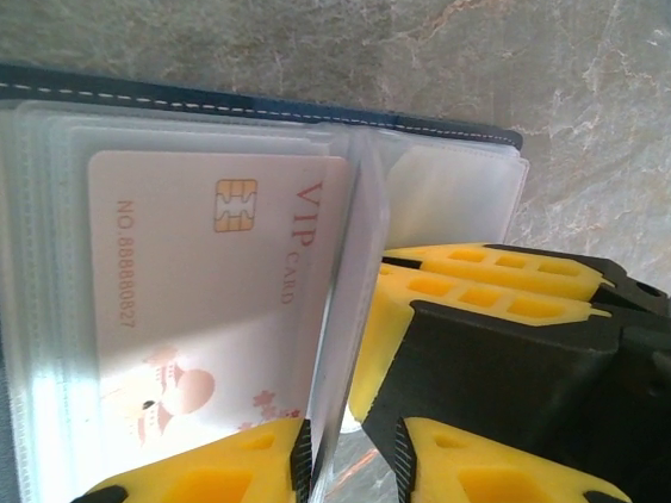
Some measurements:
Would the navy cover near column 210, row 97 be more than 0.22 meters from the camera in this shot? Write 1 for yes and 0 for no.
0
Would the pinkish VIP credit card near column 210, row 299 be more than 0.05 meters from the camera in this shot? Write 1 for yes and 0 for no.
1
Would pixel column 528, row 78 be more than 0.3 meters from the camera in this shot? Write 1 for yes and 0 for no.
0
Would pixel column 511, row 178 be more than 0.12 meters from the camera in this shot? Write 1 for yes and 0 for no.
1
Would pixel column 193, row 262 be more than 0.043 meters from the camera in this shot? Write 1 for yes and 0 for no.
1
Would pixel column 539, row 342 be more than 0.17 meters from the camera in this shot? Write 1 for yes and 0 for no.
0
